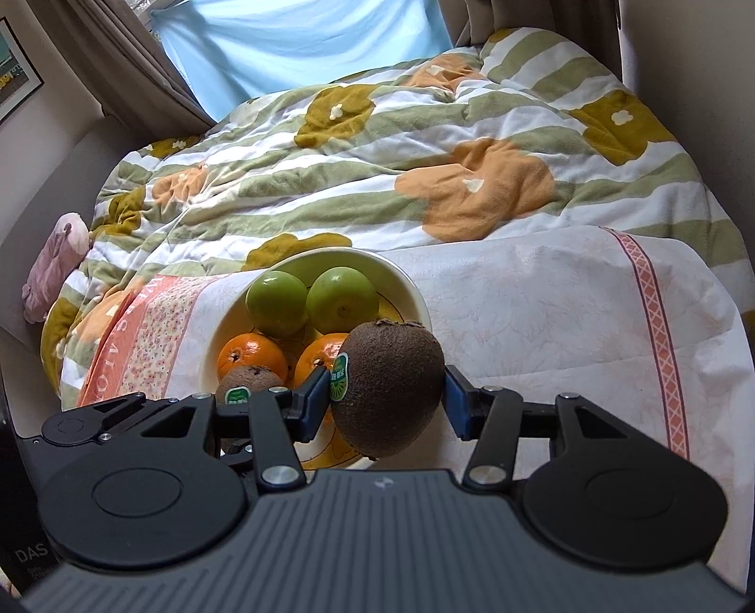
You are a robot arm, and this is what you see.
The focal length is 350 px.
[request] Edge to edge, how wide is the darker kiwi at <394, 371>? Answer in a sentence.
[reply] Side to side, the width of the darker kiwi at <394, 371> is about 0.04m.
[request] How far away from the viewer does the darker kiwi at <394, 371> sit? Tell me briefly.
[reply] The darker kiwi at <394, 371> is at a depth of 0.12m.
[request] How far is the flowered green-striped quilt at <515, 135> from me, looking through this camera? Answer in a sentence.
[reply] The distance between the lens and the flowered green-striped quilt is 0.60m.
